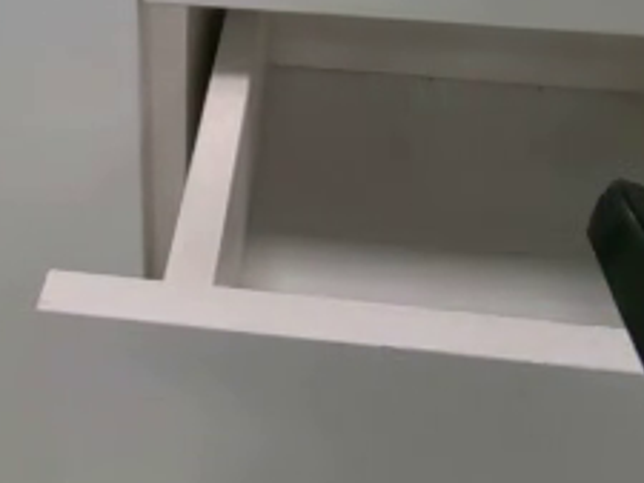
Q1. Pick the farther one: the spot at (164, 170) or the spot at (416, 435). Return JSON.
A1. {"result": "spot at (164, 170)"}

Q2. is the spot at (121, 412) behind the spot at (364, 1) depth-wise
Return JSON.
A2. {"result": false}

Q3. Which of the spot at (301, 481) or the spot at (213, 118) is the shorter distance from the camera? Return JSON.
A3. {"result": "spot at (301, 481)"}

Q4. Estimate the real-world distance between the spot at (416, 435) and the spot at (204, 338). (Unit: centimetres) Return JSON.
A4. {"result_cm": 7.4}

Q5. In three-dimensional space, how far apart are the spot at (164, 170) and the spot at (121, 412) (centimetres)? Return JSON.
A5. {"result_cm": 19.4}

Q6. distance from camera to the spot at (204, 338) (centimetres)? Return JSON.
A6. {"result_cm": 27.0}

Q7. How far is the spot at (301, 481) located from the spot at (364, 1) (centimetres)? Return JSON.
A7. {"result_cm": 20.5}

